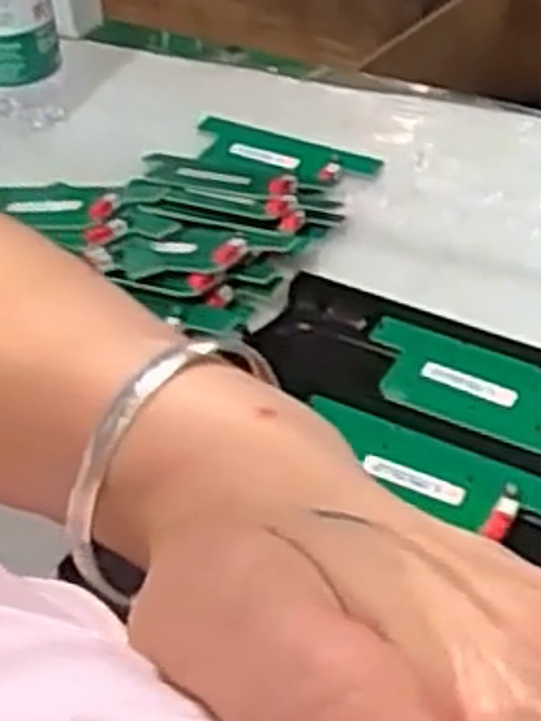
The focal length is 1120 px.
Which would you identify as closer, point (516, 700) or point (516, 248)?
point (516, 700)

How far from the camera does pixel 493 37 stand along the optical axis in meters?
1.676

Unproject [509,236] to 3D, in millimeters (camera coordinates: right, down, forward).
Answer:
(147, -76, 677)

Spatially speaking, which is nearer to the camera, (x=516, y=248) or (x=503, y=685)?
(x=503, y=685)

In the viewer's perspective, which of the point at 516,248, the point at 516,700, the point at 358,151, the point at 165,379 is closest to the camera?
the point at 516,700

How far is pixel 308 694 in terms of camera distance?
0.402 feet

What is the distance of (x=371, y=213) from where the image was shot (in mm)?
698

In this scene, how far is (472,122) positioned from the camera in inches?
30.55

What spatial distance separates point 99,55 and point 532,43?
0.952 m

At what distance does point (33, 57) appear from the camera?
0.763 m

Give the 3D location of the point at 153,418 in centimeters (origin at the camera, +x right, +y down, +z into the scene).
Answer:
(-2.2, 1.1, 21.4)

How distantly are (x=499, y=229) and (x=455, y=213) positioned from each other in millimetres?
33

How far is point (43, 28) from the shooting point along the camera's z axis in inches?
29.36

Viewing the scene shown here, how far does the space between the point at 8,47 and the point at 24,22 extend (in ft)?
0.069

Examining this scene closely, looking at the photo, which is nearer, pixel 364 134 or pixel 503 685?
pixel 503 685

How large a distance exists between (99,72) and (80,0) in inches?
3.15

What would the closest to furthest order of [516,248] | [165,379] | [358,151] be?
[165,379], [516,248], [358,151]

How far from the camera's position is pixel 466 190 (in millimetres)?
720

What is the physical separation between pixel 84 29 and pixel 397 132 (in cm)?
30.8

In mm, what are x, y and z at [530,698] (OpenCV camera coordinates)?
(32, 42, 139)

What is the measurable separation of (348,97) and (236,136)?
10.1 centimetres

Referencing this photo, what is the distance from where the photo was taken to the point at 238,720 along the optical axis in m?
0.130

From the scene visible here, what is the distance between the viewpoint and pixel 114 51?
2.930ft
